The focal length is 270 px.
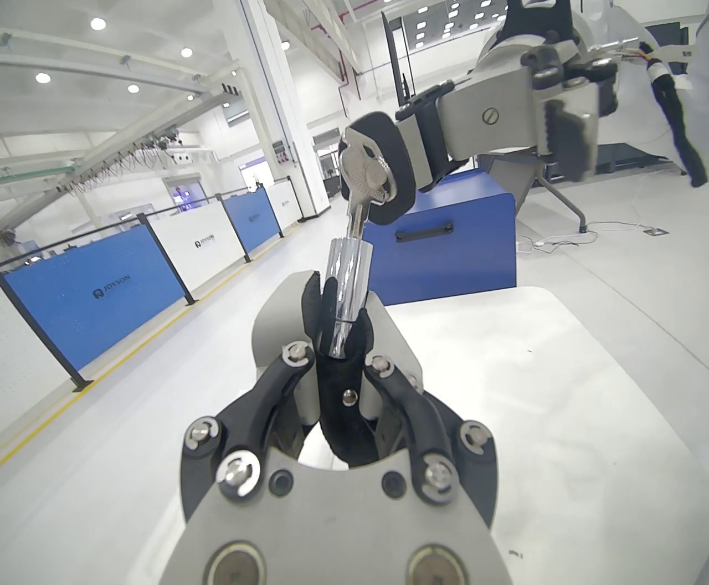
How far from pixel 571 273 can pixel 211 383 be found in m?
2.495

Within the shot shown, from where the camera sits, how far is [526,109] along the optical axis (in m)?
0.120

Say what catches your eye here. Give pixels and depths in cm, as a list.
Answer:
- key [362, 174]: 11.7 cm
- worktop [499, 359]: 45.0 cm
- lock [348, 276]: 11.5 cm

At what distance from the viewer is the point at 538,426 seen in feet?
1.080

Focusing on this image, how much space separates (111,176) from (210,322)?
14.505ft

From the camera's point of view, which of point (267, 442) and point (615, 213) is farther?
point (615, 213)

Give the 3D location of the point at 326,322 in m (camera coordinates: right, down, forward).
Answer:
(-0.005, 0.010, 0.111)

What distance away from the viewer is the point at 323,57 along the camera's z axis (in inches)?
223.82

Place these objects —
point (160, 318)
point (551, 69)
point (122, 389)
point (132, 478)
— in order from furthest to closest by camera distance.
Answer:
1. point (160, 318)
2. point (122, 389)
3. point (132, 478)
4. point (551, 69)

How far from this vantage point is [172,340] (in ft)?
8.677

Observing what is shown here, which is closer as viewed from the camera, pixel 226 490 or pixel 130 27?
pixel 226 490

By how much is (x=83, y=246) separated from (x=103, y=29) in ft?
10.505

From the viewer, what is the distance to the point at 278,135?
206.90 inches

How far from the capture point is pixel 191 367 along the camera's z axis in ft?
6.661

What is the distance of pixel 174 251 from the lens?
3.479 m

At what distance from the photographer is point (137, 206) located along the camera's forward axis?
201.88 inches

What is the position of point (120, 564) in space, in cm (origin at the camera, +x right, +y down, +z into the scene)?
(-83.8, 102.0, 88.1)

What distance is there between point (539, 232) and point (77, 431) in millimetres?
4065
